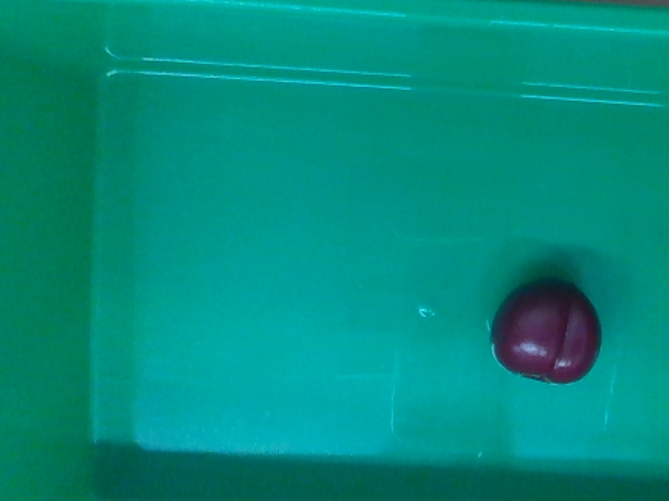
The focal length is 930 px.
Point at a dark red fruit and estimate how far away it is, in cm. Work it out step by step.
Location: (544, 335)
Edge pixels: (495, 316), (598, 342)
Size in the image = sqrt((598 - 495)^2 + (342 - 316)^2) = 106 px
True size: about 5.2 cm
Distance = focal length * true size / size in the image = 930 * 5.2 / 106 = 45.6 cm
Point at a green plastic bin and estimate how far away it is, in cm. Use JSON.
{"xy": [261, 203], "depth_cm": 47.7}
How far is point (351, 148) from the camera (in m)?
0.476
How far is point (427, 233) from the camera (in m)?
0.482
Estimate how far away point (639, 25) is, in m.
0.343
